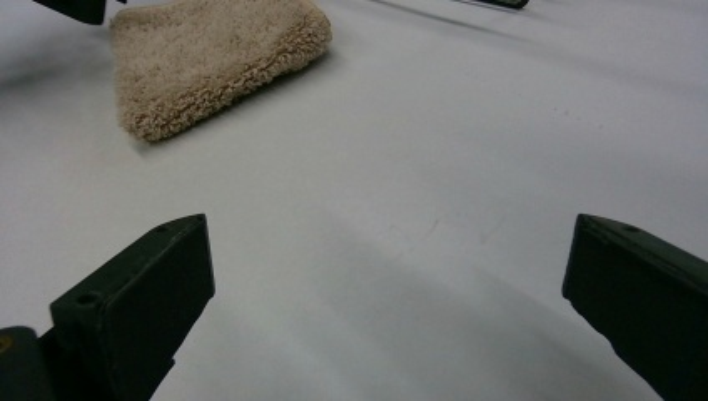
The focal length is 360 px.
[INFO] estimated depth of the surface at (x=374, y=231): 14.6 cm
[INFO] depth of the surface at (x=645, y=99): 15.7 cm
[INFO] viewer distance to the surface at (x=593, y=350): 10.8 cm
